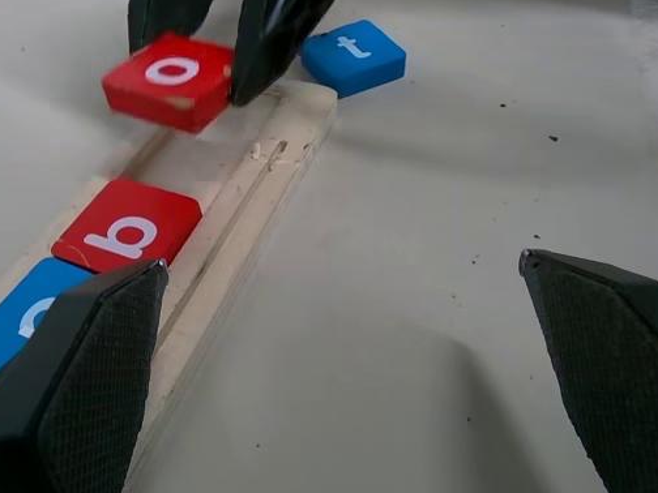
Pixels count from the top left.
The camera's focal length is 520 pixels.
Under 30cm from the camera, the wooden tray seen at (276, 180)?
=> Yes
